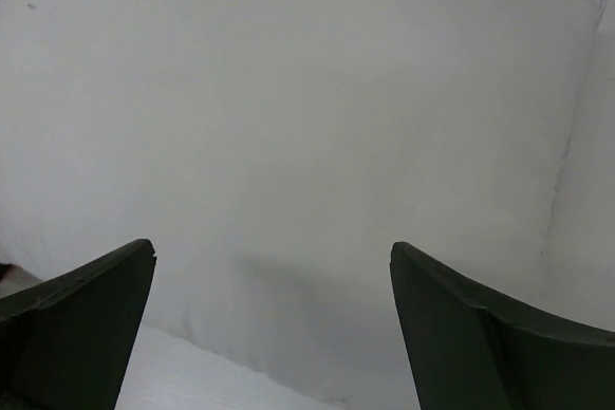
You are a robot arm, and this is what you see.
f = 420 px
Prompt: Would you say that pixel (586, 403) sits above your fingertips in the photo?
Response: nope

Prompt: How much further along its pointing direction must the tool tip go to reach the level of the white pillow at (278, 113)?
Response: 10.7cm

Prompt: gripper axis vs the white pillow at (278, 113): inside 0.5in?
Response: nope

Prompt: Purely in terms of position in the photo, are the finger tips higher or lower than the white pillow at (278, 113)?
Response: lower

